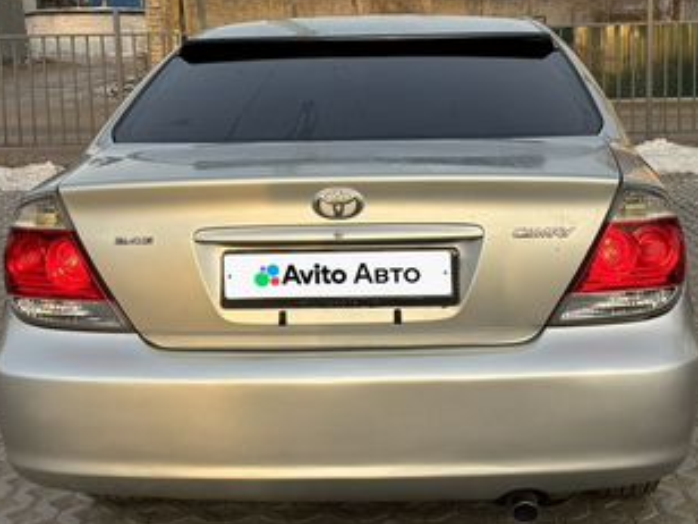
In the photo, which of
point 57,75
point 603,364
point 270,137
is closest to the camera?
point 603,364

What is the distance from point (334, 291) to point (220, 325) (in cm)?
29

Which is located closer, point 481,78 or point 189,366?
point 189,366

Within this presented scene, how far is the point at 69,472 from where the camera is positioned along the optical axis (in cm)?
275

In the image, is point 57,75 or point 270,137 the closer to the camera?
point 270,137

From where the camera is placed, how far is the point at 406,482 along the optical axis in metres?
2.59

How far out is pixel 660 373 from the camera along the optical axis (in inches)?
101

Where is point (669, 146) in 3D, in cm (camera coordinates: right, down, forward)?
(382, -138, 1272)

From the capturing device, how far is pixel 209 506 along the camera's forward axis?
3652mm

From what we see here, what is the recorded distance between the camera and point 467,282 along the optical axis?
2588 mm

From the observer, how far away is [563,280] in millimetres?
2596

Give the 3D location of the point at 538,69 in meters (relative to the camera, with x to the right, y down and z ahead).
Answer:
(0.60, -0.61, 3.39)

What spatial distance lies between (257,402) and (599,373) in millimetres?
799

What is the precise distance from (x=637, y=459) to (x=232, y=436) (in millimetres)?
961

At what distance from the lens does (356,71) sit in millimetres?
3376

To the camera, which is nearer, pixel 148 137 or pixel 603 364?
pixel 603 364

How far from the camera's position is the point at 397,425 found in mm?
2553

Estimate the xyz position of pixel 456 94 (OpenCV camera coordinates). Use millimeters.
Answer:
(322, -500, 3217)

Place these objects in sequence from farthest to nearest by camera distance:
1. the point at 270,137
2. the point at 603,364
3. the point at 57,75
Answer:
the point at 57,75
the point at 270,137
the point at 603,364

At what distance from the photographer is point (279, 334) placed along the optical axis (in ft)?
8.69

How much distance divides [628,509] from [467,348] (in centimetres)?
118

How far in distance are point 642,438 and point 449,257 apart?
24.7 inches

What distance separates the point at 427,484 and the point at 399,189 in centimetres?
70
